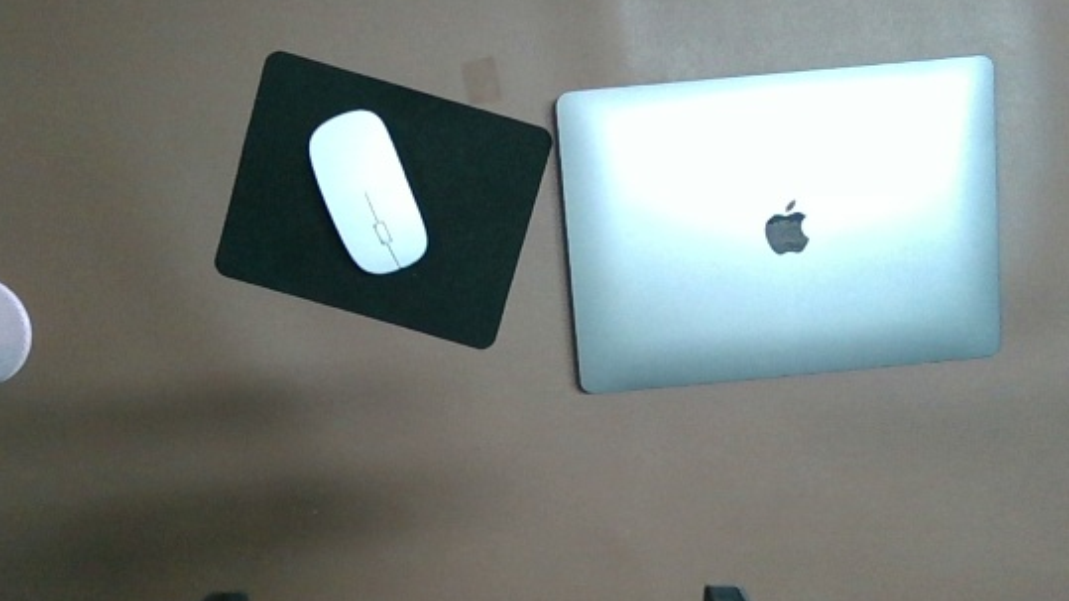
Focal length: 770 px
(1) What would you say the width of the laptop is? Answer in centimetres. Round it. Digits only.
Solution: 21
